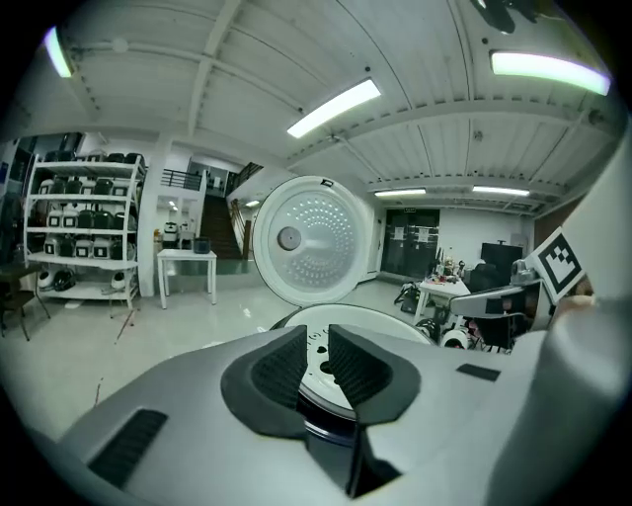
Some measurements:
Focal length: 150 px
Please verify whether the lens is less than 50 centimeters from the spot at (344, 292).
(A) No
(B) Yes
B
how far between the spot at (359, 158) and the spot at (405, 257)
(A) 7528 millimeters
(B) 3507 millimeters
B
